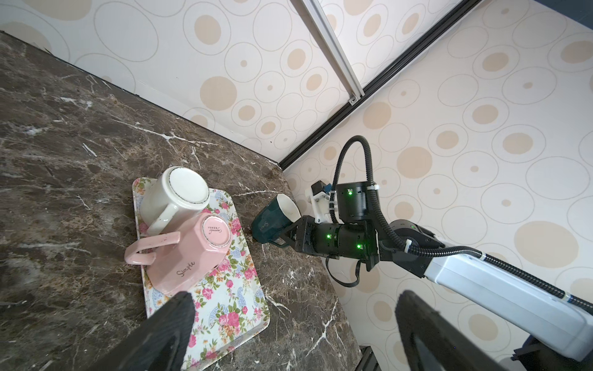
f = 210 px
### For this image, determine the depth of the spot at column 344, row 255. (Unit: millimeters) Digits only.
366

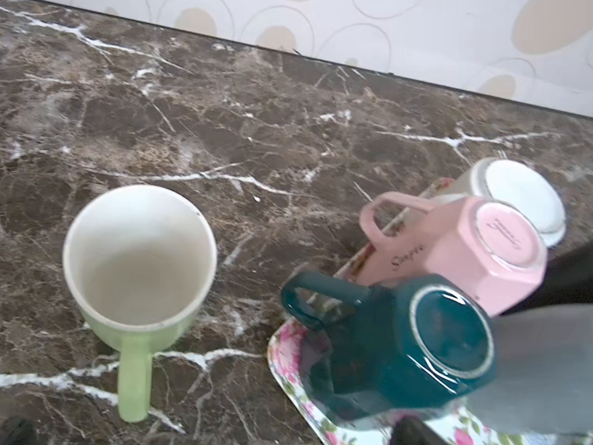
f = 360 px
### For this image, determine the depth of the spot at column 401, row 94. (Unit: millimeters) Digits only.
521

